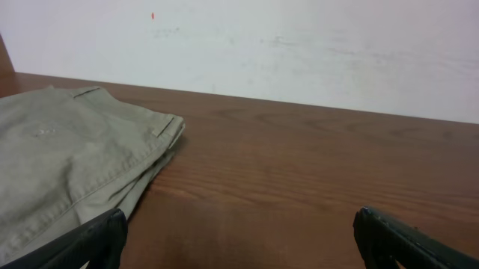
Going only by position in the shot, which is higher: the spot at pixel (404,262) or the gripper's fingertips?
the gripper's fingertips
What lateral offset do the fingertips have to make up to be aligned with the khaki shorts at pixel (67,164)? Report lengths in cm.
left: 18.7 centimetres
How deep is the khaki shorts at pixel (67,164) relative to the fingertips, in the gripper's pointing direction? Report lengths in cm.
14.8 centimetres
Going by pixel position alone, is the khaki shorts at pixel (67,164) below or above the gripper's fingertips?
above
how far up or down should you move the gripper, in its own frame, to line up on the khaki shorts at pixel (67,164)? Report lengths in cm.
down: 7.1 centimetres
